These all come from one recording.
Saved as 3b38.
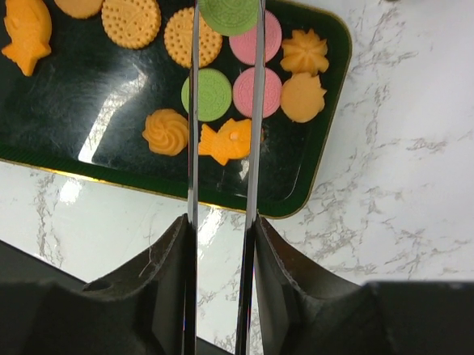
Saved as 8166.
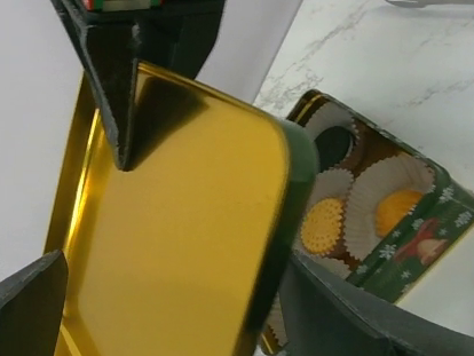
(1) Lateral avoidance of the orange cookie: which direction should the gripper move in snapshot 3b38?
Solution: right
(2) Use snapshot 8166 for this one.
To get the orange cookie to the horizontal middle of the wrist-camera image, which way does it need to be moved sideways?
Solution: left
